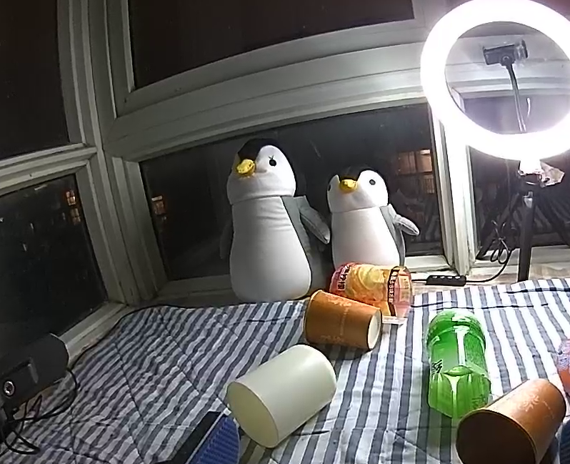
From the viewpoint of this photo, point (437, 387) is 36.6 centimetres away.
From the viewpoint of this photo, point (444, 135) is 70.1 centimetres away.
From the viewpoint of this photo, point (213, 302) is 87.4 centimetres away.
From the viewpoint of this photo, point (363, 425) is 39.7 centimetres away.
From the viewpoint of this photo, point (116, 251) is 96.7 centimetres away.
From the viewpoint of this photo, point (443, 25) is 53.0 centimetres away.
